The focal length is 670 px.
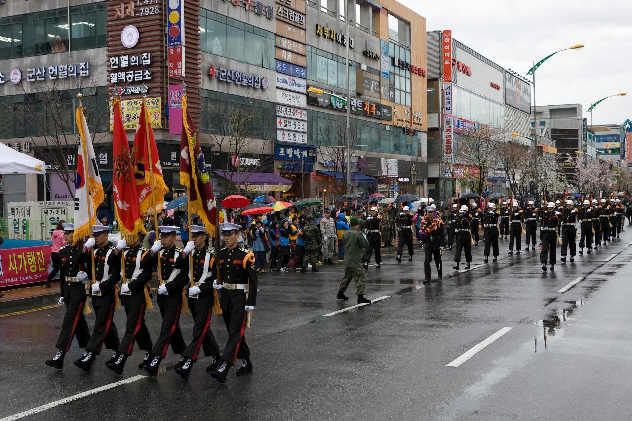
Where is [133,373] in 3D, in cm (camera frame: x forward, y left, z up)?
(814, 221, -197)

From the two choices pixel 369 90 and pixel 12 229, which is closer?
pixel 12 229

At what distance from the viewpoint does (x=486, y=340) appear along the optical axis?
31.0 ft

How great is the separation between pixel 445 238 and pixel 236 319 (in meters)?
23.6

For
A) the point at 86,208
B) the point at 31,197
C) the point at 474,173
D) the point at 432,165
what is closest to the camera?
the point at 86,208

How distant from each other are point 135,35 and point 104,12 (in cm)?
278

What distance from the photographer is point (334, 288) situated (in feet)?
51.1

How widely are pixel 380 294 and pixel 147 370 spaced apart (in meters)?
7.24

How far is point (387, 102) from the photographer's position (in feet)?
172

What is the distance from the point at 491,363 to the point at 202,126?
2685cm

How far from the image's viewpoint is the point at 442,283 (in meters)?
16.2

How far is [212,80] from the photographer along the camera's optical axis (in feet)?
111

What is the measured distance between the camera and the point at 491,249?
2558 centimetres

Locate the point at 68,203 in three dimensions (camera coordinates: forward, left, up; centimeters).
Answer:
(2267, 831, 23)

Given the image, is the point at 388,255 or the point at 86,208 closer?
the point at 86,208

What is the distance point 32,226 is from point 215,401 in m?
16.5

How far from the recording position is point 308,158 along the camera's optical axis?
4212 cm

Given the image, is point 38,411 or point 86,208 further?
point 86,208

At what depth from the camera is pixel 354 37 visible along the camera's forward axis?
47.1 metres

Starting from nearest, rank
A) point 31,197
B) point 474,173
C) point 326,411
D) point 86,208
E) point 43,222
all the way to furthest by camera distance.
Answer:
point 326,411, point 86,208, point 43,222, point 31,197, point 474,173

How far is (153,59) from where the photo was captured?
30672mm

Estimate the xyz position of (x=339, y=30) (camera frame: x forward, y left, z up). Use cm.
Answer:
(4625, -161, 1232)

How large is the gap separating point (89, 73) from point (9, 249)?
18.8 meters
